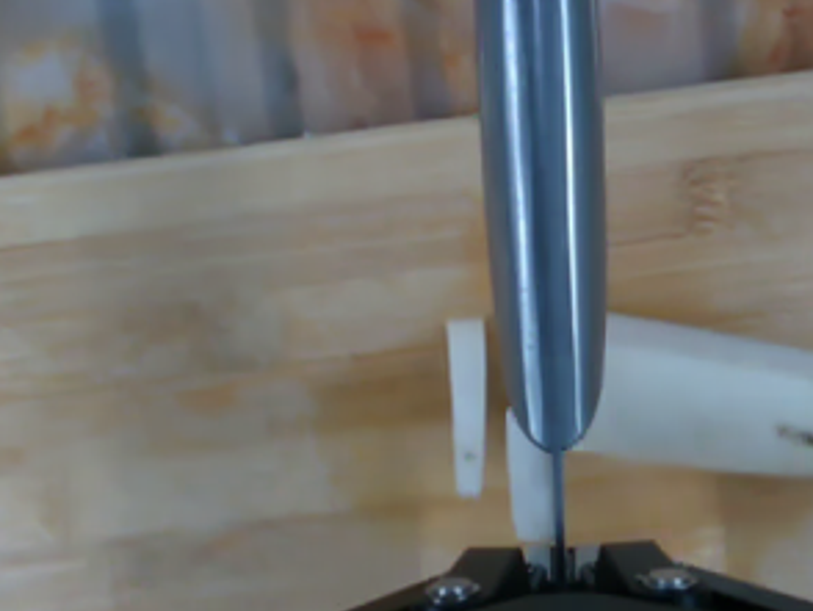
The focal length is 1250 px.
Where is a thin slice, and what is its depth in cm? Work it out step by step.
Position in the image: (465, 330)
Edges: (465, 319), (465, 496)
Apparent size = 496 − 319 = 177 px
True size ≈ 4.5 cm
Distance from the camera = focal length × true size / apparent size = 1250 × 4.5 / 177 = 31.8 cm
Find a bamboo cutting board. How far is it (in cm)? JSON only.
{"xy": [123, 344], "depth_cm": 33.1}
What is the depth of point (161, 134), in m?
0.342
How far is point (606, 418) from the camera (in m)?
0.302
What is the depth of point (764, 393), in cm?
30.2
